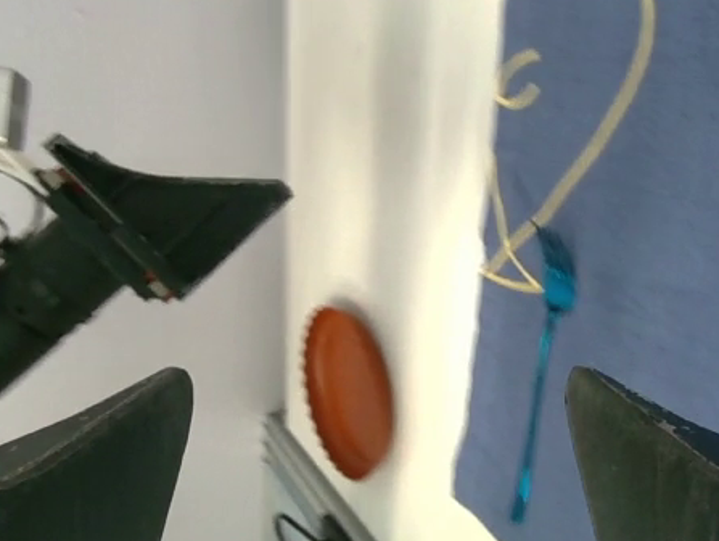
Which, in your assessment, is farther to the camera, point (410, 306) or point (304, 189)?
point (304, 189)

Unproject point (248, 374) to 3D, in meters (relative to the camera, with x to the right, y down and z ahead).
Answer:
(-0.150, 0.142, 0.864)

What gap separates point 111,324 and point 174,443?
668mm

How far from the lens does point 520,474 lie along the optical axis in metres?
0.409

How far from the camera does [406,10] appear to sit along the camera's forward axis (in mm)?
474

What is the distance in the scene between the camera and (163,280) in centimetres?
33.0

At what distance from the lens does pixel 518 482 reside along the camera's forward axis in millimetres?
411

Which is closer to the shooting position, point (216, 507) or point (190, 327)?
point (190, 327)

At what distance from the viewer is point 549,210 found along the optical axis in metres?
0.360

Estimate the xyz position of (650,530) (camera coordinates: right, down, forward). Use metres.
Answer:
(0.048, 0.043, 0.100)

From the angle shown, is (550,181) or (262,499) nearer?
(550,181)

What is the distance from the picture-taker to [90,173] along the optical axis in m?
0.317

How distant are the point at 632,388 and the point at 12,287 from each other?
338mm

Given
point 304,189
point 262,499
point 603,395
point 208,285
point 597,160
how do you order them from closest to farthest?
1. point 603,395
2. point 597,160
3. point 304,189
4. point 208,285
5. point 262,499

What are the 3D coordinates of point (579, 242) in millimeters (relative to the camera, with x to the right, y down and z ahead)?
(121, -15, 341)

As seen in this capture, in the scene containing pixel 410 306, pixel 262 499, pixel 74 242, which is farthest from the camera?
pixel 262 499

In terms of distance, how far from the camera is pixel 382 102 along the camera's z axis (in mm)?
520

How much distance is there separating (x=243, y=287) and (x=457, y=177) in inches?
17.40

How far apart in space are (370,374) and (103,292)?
27.5 cm

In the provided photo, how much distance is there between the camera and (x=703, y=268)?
10.88 inches

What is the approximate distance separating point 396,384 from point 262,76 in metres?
0.404

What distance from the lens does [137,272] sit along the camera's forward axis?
0.351 m

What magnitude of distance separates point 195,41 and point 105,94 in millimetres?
111
